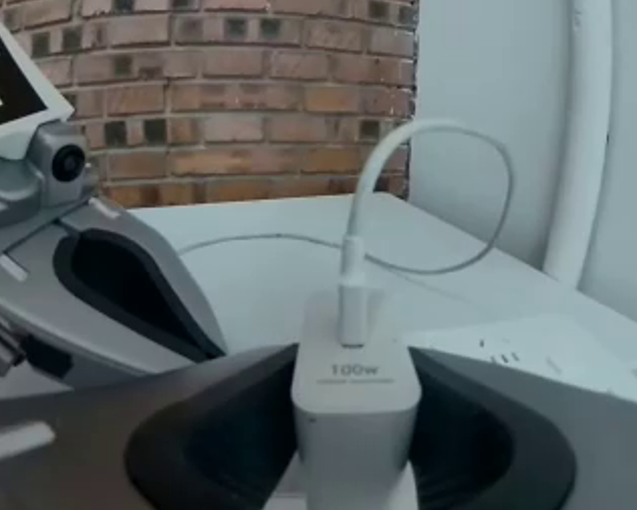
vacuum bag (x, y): Vacuum bag not visible
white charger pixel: (x=355, y=398)
